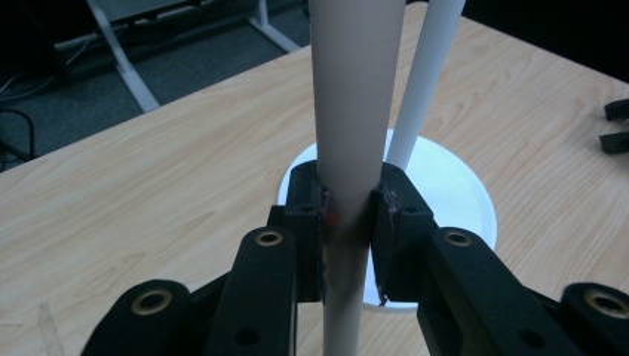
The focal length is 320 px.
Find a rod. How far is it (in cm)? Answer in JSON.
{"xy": [422, 82], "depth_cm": 21.6}
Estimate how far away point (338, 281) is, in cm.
11.1
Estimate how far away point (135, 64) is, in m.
1.51
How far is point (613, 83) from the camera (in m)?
0.46
